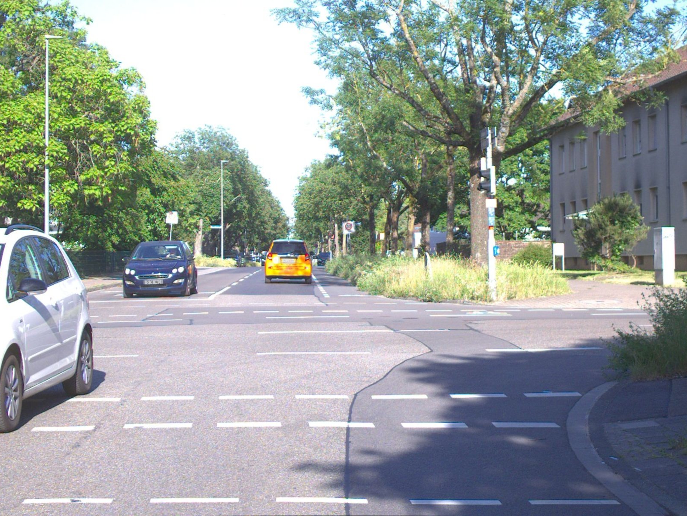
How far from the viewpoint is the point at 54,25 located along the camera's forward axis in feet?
179

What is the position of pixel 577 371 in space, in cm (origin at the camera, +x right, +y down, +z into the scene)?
(252, 121, 1593)

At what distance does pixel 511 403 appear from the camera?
1306cm

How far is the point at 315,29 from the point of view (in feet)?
128

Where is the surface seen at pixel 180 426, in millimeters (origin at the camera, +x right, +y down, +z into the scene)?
(-1263, 1302, 11416)

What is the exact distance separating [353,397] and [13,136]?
3865 cm

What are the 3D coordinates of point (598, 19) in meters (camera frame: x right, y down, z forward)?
(6.11, -5.66, 35.30)

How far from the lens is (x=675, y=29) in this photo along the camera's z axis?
40.8 meters

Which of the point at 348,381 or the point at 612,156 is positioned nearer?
the point at 348,381

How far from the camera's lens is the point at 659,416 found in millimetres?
11803

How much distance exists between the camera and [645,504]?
8.42 meters

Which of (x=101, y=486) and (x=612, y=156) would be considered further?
(x=612, y=156)

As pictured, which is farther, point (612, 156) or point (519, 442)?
point (612, 156)

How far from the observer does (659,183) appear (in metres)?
57.9

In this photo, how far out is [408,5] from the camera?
3966 cm

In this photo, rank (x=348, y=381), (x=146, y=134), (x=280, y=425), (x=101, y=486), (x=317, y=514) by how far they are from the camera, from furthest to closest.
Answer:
(x=146, y=134) > (x=348, y=381) > (x=280, y=425) > (x=101, y=486) > (x=317, y=514)

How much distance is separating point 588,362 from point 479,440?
6604mm

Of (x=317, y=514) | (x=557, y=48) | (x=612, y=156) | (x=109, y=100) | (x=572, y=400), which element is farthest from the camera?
(x=612, y=156)

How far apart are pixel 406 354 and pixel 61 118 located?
35434 mm

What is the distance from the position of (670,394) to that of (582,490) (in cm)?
444

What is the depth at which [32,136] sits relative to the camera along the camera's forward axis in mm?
50706

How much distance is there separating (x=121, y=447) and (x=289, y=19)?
96.7 feet

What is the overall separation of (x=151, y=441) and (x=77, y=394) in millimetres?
3481
